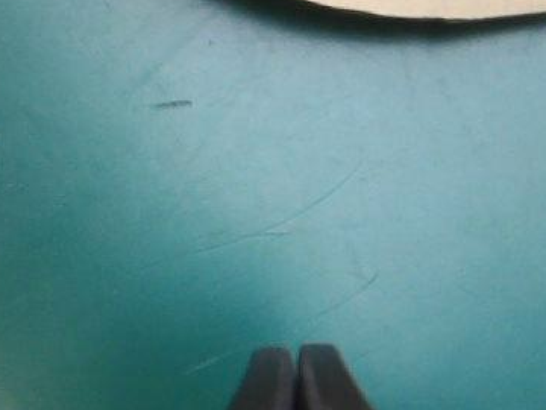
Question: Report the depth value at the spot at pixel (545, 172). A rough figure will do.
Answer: 0.19 meters

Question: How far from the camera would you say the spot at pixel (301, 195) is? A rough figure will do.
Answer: 0.19 meters

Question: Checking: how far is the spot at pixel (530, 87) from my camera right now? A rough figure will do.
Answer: 0.19 meters

